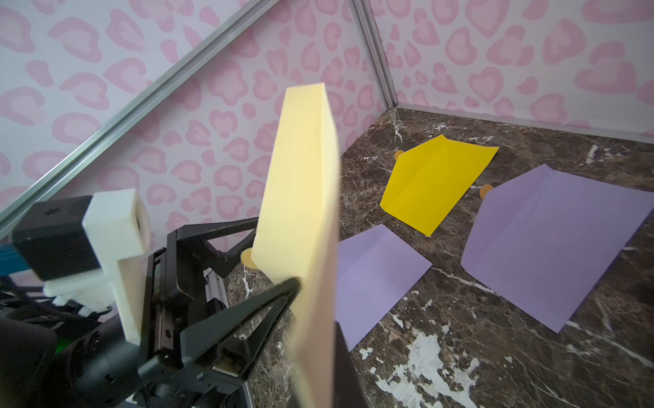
So how long's the yellow envelope at [437, 170], in m? Roughly is fine.
Answer: Around 0.21 meters long.
Find the true width of the yellow envelope at [437, 170]. (in m) Roughly is fine.
Answer: 0.14 meters, roughly.
Check which of the yellow envelope at [437, 170] and the purple envelope at [555, 225] is farther from the camera.
Answer: The yellow envelope is further away.
